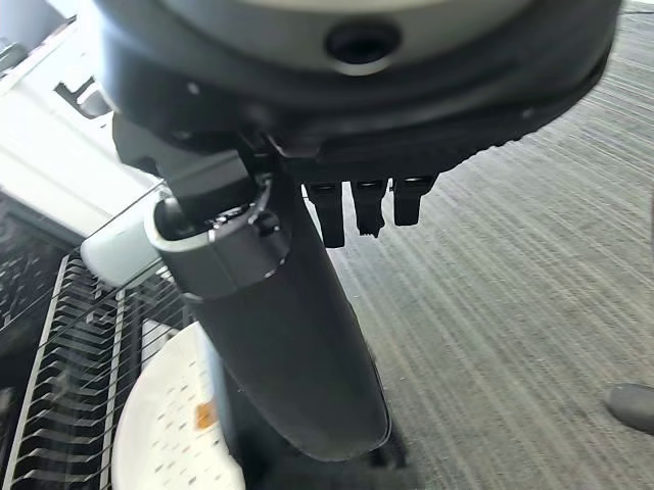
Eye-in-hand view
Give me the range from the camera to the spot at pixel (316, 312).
3.1 in.
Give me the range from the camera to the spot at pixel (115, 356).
18.4 in.
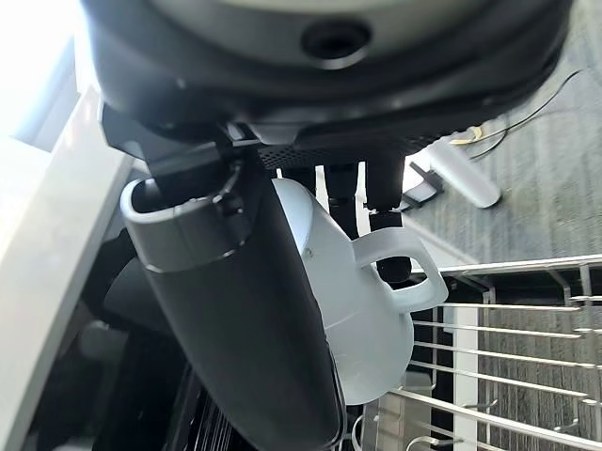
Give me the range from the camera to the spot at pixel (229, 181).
2.5 in.
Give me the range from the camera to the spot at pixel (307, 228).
4.2 in.
